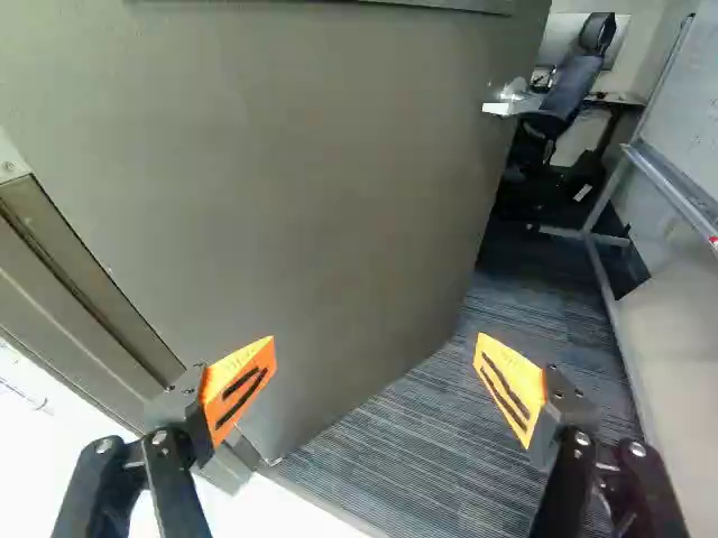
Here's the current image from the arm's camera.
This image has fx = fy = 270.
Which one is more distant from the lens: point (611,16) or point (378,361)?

point (611,16)

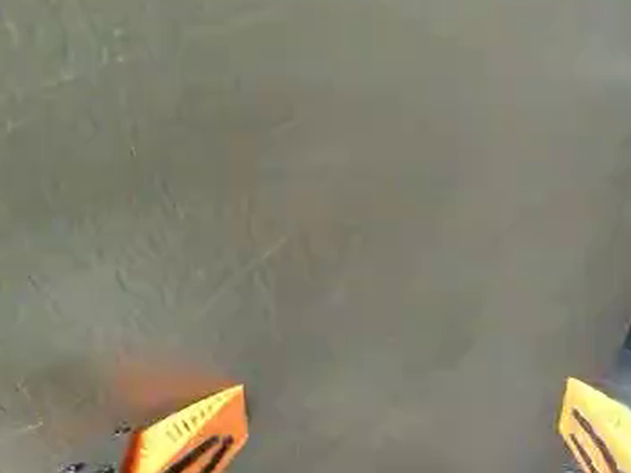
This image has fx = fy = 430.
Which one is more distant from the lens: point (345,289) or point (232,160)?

point (345,289)

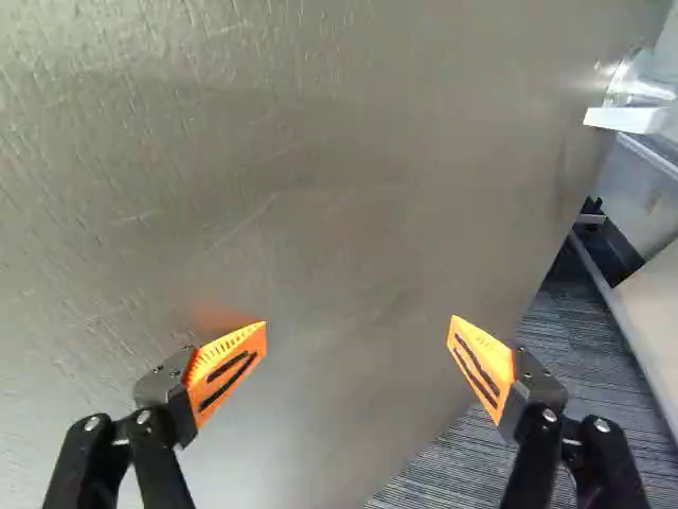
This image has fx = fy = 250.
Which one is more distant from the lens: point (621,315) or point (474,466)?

point (621,315)

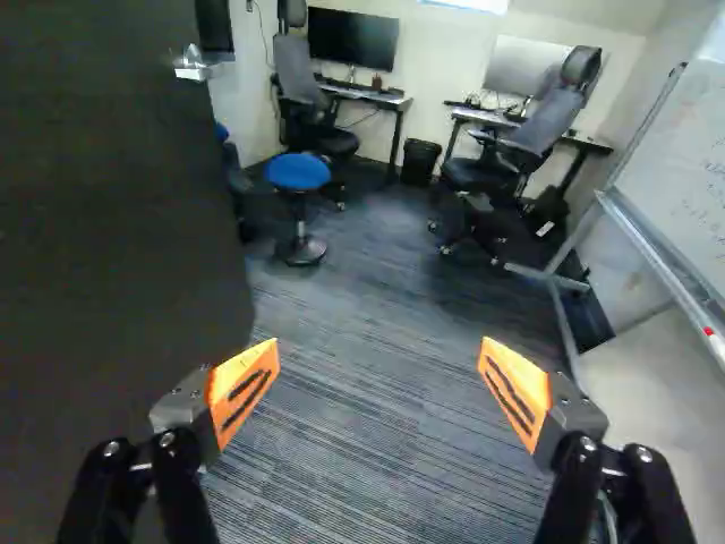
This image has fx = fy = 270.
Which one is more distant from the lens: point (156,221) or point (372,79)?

point (372,79)

